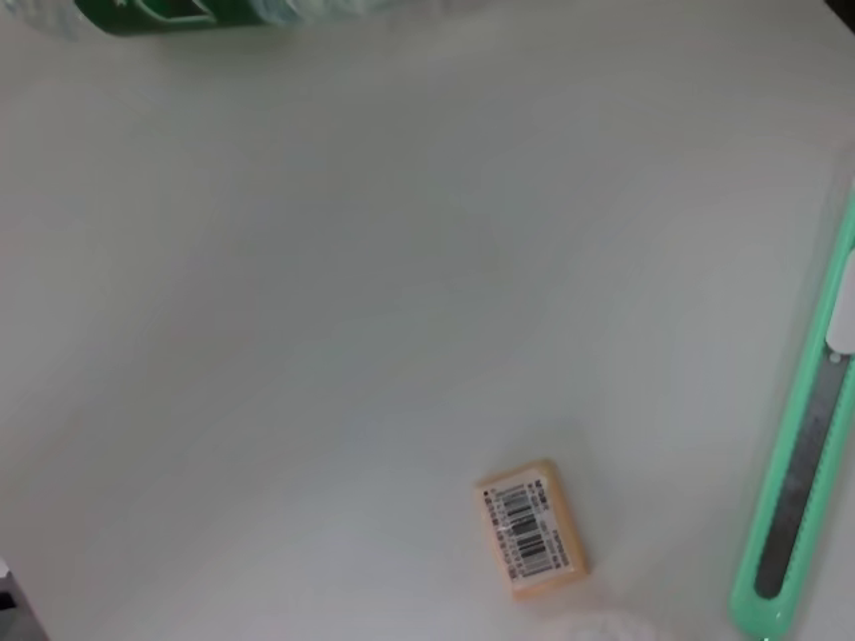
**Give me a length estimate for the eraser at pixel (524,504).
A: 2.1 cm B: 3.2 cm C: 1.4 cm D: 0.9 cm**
B: 3.2 cm

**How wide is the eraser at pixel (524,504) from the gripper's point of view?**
2.2 cm.

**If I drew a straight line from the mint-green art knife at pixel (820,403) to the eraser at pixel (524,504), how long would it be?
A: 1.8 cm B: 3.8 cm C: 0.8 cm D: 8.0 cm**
D: 8.0 cm

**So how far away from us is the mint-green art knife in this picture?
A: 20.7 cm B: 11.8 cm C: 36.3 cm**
A: 20.7 cm

